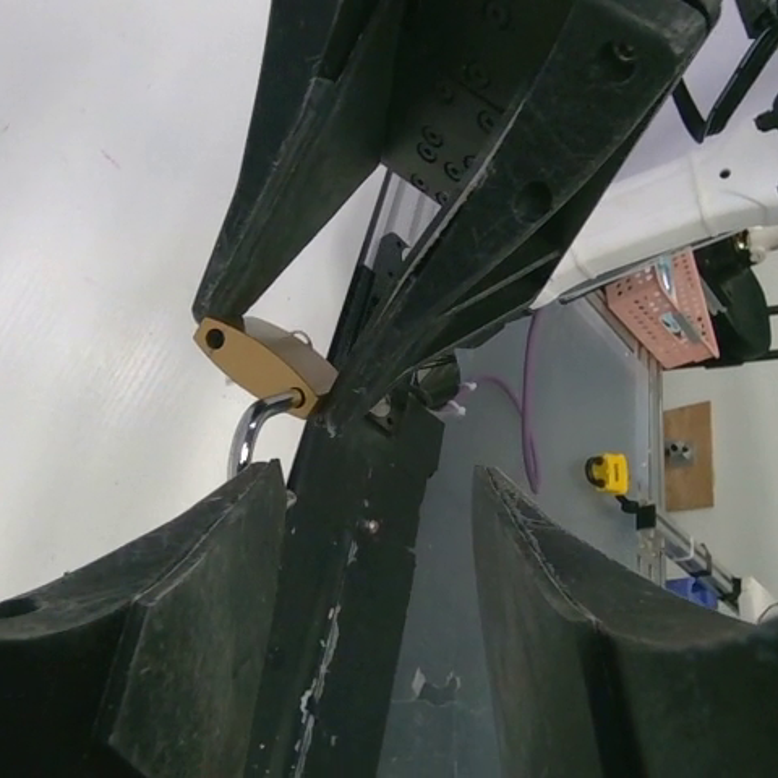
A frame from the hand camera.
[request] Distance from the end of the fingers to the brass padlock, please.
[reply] Approximately 5.1 centimeters.
